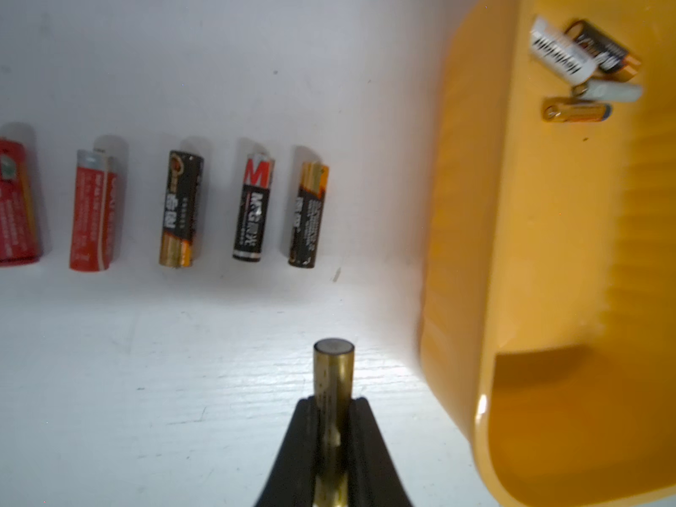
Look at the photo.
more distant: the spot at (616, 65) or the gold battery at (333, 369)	The spot at (616, 65).
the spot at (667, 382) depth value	16.6 cm.
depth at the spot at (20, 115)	11.7 cm.
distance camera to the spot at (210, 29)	12.9 cm.
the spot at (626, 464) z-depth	16.0 cm.
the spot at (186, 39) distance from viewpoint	12.7 cm.
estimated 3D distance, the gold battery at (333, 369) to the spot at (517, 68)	11.0 cm.
